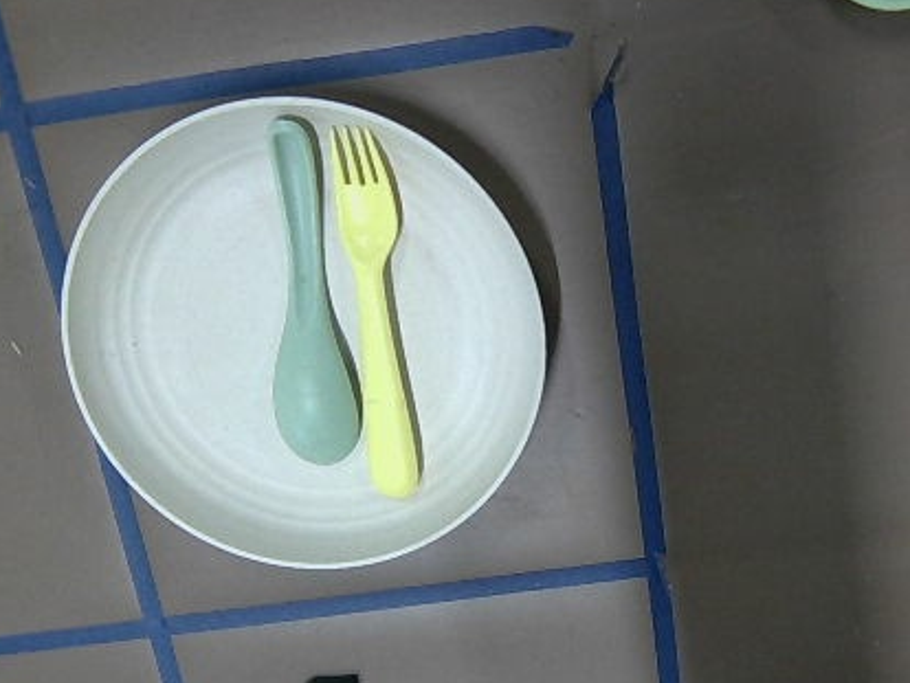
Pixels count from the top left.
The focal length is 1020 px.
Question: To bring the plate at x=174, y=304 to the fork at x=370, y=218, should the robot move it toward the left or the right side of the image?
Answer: right

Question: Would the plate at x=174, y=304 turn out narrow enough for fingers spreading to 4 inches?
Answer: no

